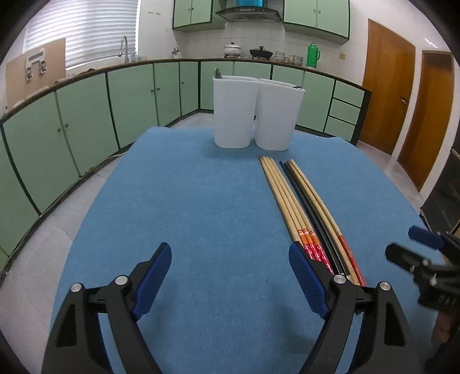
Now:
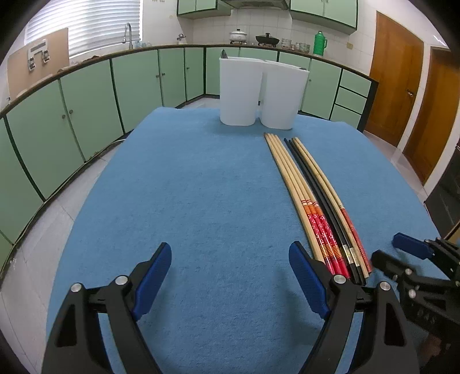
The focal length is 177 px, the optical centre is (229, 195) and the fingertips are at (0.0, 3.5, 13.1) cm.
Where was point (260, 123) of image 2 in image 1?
[255, 145]
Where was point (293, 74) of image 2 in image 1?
[288, 94]
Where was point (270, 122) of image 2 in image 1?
[265, 144]
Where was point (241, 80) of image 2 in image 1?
[236, 101]
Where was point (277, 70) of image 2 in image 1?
[272, 90]
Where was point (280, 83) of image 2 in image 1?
[275, 104]
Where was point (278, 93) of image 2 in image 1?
[273, 114]
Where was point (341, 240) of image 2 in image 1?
[338, 269]
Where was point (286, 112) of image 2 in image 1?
[282, 133]
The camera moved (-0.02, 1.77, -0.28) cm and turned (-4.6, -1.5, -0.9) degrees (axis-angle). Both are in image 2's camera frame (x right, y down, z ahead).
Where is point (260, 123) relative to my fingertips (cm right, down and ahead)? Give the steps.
Match in image 1: (255, 145)
Lens distortion: small
With the camera's turn undone = (255, 145) rotated by (4.6, 1.5, 0.9) degrees = (261, 129)
Shift in y = 129 - 123 = 6 px, too small to triangulate
Depth ≈ 31.3 cm
Right of the camera ≈ 5.8 cm
Down from the camera ≈ -13.7 cm
Offset = (right, down, depth) - fingertips = (5.8, -13.7, 31.3) - (0.0, 3.5, 13.1) = (5.8, -17.2, 18.2) cm
Between the fingers? no
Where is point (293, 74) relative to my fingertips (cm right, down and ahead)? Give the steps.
Match in image 1: (288, 94)
Lens distortion: too large to triangulate
Depth ≈ 21.4 cm
Right of the camera ≈ 9.9 cm
Down from the camera ≈ -18.9 cm
Offset = (right, down, depth) - fingertips = (9.9, -18.9, 21.4) - (0.0, 3.5, 13.1) = (9.9, -22.4, 8.3) cm
Between the fingers? no
